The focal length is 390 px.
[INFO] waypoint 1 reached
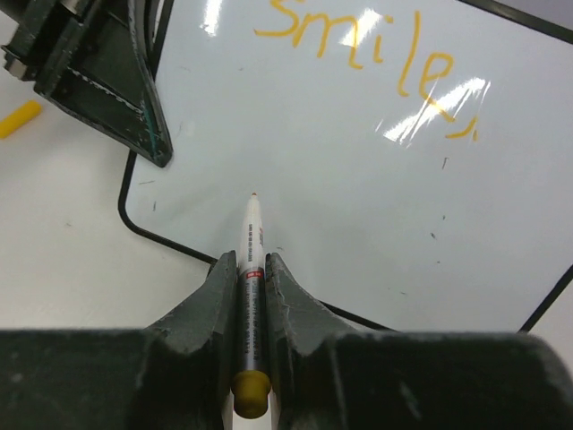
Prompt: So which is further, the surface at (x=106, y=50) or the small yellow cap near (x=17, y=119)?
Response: small yellow cap near (x=17, y=119)

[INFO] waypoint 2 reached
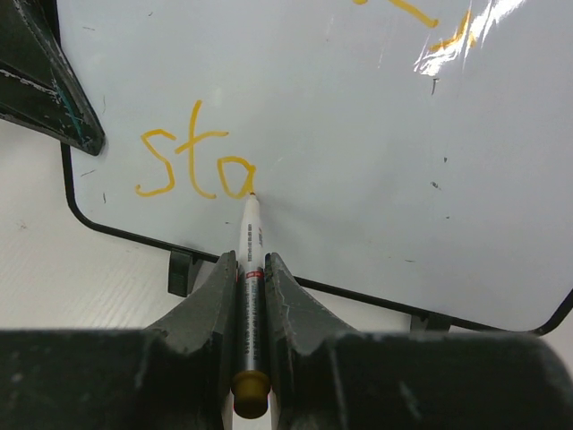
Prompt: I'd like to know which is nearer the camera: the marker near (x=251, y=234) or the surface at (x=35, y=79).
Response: marker near (x=251, y=234)

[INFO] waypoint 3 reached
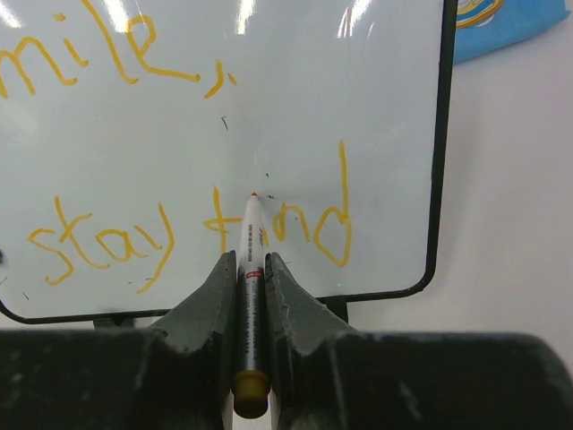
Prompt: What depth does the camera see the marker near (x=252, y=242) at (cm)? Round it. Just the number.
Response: 15

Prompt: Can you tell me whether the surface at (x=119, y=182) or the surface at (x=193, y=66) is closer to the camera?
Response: surface at (x=193, y=66)

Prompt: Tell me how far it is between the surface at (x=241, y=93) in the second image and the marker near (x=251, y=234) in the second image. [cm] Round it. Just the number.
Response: 8

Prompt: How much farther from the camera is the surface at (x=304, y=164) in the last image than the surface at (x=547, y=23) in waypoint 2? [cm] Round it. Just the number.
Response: 5

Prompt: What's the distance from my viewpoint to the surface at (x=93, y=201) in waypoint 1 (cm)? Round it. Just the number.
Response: 30

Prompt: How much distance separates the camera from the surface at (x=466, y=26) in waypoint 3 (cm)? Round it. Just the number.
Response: 36

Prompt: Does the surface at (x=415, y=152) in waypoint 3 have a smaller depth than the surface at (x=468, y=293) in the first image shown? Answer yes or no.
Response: Yes.

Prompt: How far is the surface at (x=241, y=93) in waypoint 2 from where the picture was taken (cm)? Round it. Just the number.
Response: 20

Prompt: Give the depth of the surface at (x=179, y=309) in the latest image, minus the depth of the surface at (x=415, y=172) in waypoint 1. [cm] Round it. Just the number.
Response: -16

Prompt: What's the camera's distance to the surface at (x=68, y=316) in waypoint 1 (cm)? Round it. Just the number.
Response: 25

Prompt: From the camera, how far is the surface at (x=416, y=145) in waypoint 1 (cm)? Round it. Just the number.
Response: 24

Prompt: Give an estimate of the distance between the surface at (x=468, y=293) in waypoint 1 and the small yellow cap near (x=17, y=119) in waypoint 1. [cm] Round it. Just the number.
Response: 38

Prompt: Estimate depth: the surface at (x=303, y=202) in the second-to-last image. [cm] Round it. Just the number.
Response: 22

